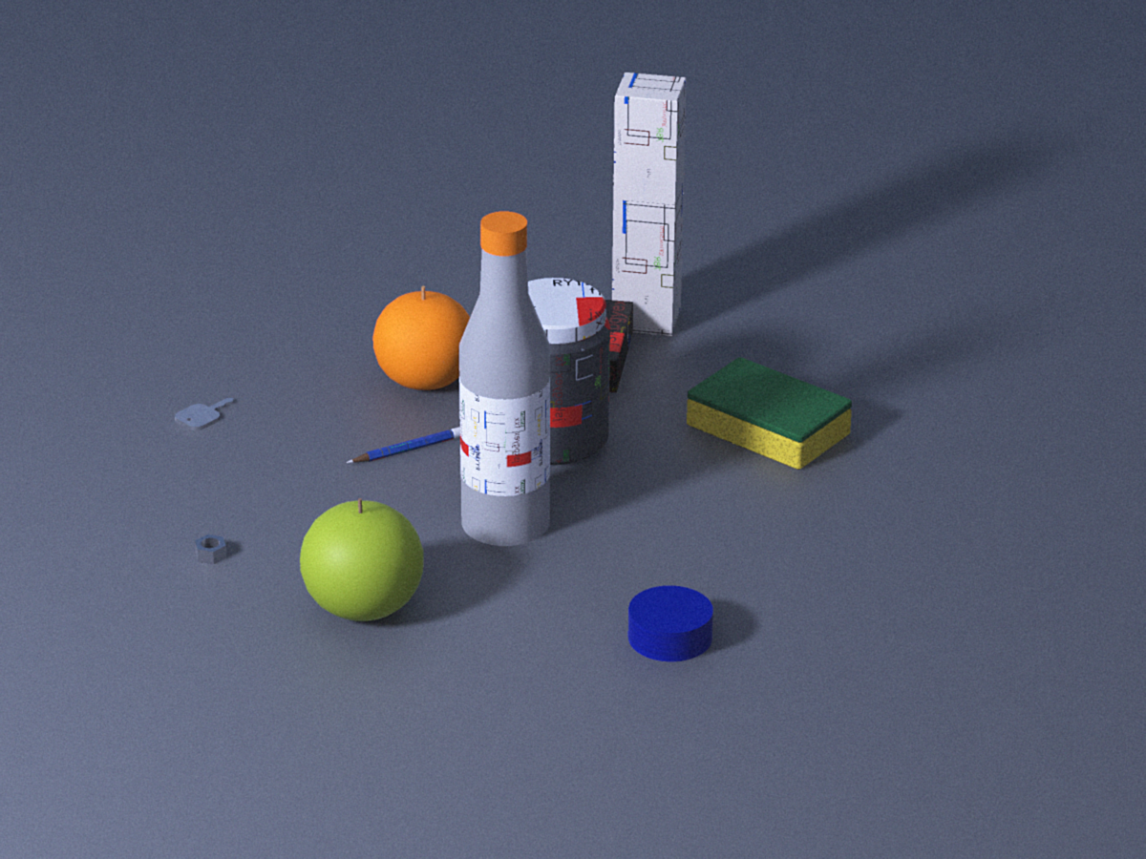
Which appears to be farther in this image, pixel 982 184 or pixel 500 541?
pixel 982 184

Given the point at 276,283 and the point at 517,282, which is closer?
the point at 517,282

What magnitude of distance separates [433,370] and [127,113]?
548mm

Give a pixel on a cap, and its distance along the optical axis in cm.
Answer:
[670, 623], 222.0 cm

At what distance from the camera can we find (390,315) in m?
2.485

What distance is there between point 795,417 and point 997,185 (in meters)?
0.452

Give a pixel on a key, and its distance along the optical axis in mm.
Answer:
(201, 415), 2474 mm

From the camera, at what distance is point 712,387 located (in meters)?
2.463

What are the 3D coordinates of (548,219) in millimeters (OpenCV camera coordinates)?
(-19, -166, 2739)

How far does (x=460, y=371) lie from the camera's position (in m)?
2.293

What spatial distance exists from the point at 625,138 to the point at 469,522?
13.19 inches

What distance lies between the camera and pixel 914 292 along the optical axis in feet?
8.667

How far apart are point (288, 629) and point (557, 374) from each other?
27.4 centimetres

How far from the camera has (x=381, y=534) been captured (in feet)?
7.293

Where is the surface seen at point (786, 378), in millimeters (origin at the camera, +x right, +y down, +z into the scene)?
(152, -36, 2474)

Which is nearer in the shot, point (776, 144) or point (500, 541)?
point (500, 541)

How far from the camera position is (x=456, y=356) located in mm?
2481

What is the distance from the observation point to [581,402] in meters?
2.398

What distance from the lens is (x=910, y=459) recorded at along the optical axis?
7.989 feet
